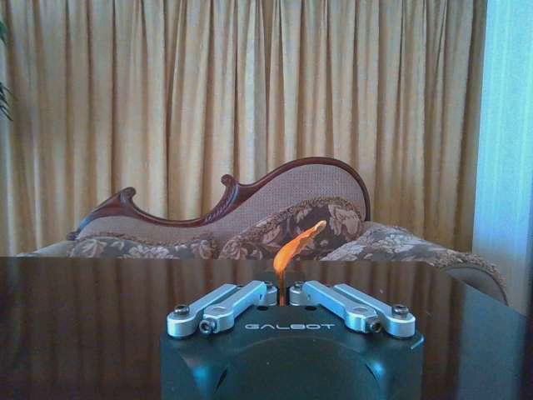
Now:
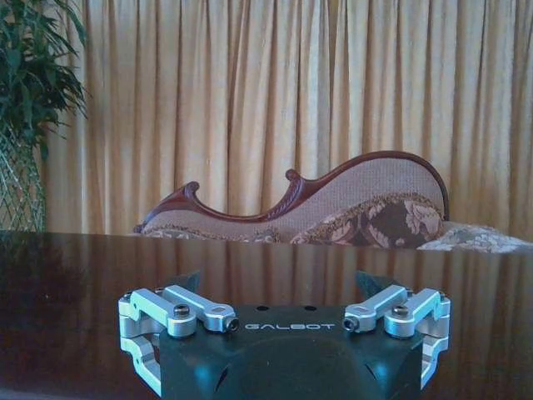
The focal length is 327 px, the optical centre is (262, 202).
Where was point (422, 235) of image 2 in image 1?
[343, 236]
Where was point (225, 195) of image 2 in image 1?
[164, 199]
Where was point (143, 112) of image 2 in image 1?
[76, 113]
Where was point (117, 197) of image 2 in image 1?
[49, 203]
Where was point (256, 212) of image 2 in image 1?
[194, 215]
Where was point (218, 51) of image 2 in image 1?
[155, 54]
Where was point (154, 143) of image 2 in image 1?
[89, 146]
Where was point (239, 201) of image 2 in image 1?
[178, 204]
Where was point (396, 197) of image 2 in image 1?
[320, 202]
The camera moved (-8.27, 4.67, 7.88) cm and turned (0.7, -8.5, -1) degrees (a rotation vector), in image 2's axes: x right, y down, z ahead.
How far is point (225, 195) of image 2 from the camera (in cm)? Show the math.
Match in image 1: (164, 199)
Lens distortion: small
Corrected for the turn = (164, 199) rotated by (-0.7, 8.5, 1) degrees = (215, 202)
Disparity in x = 215 − 225 = -10 px
Pixels from centre = 215 − 262 = -47 px
Depth = (focal length × move right − pixels from centre × move ahead) / disparity = (327 × (-8.27) − (-47) × 7.88) / (-10) = (-2704.29 − (-370.36)) / (-10) = -2333.93 / (-10) = 233.4 cm
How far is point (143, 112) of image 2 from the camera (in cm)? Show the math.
Match in image 1: (76, 113)
Lens distortion: small
Corrected for the turn = (76, 113) rotated by (-0.7, 8.5, 1) degrees = (137, 121)
Disparity in y = 121 − 112 = 9 px, too small to triangulate
Depth ≈ 240.5 cm
